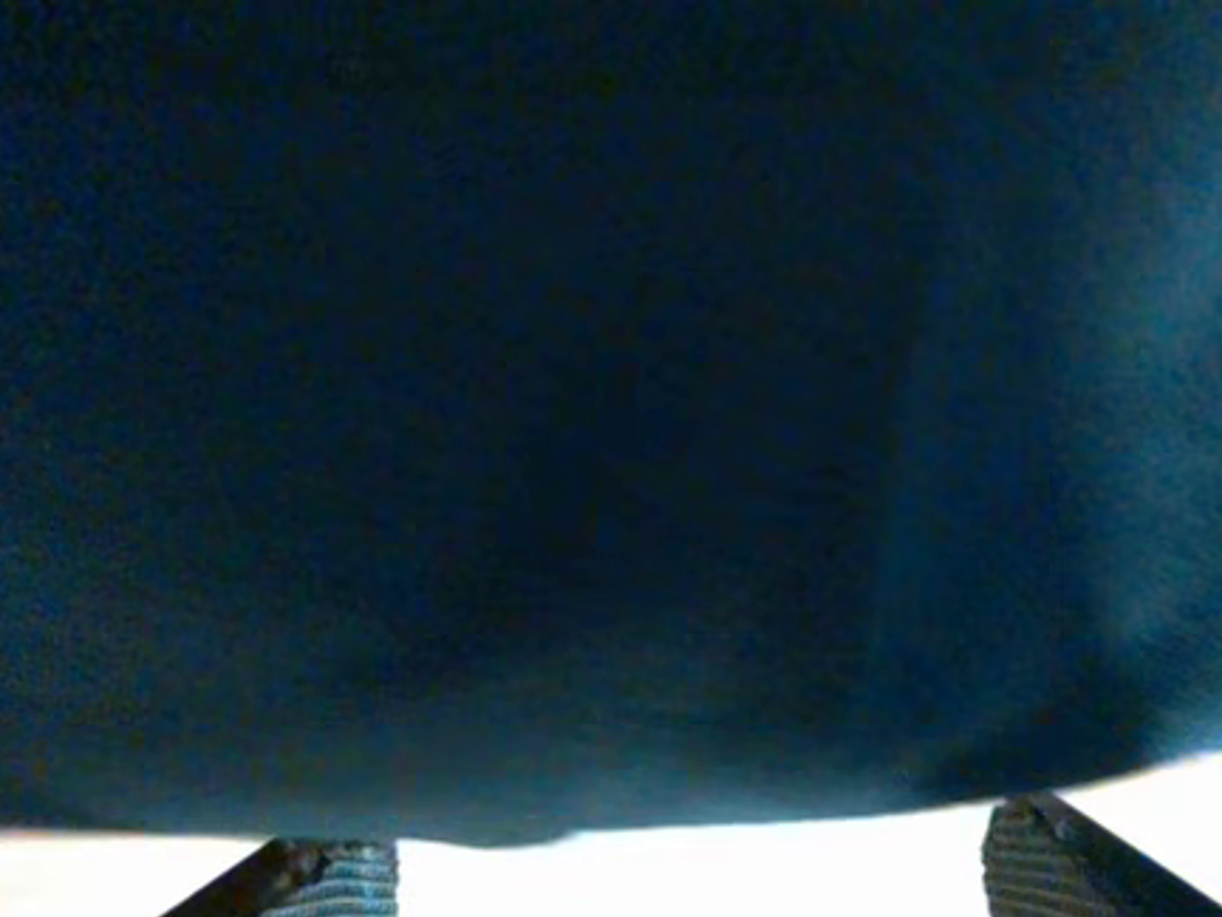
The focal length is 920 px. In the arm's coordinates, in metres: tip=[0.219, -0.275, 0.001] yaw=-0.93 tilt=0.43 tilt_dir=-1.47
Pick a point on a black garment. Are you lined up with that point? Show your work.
Black garment: at (538, 423)
Spot straight below the gripper: (641, 730)
Error right in the image ≈ -0.007 m
Error up in the image ≈ 0.041 m
Image right, in the arm's axes = (cos(yaw), sin(yaw)) = (cos(-0.93), sin(-0.93)) = (0.598, -0.802)
Image up, in the arm's axes = (-sin(yaw), cos(yaw)) = (0.802, 0.598)
Move = error right * image right + error up * image up = -0.007 * (0.598, -0.802) + 0.041 * (0.802, 0.598) = (0.029, 0.030) m
New position = tip + move = (0.219, -0.275) + (0.029, 0.030) = (0.248, -0.245) m
Distance to move = sqrt(0.029^2 + 0.030^2) = 0.042 m
Lined up (within 0.02 m)? 0.042 >= 0.02, so no
